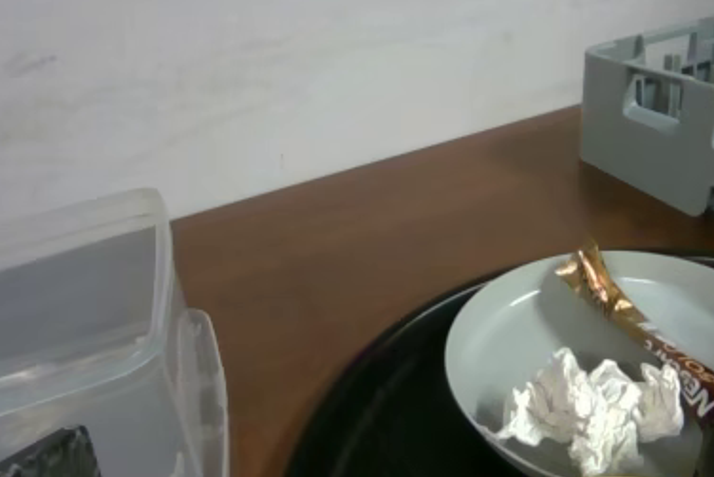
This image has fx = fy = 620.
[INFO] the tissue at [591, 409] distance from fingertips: 20.3 centimetres
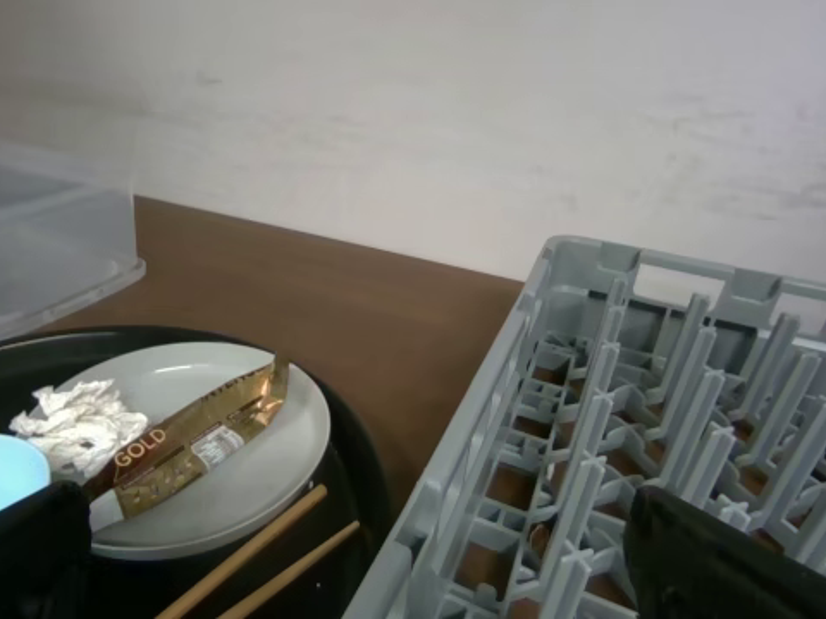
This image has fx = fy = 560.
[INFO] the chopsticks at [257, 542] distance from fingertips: 21.8 centimetres
